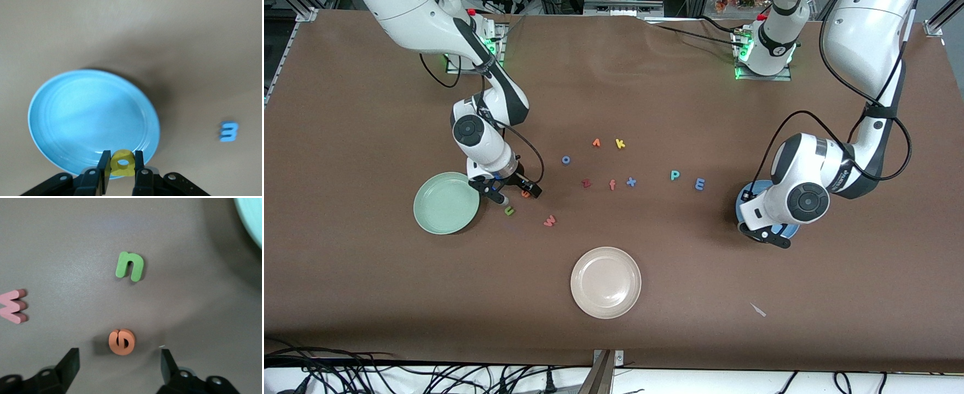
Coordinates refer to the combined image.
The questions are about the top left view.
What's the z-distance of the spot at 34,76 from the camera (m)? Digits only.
0.232

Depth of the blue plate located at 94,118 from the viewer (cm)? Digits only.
25.2

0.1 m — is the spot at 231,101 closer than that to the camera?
no

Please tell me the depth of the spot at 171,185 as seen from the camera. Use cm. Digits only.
10.1

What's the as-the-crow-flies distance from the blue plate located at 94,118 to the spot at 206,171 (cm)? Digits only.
23.5

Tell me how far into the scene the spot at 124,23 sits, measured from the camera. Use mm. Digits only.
201

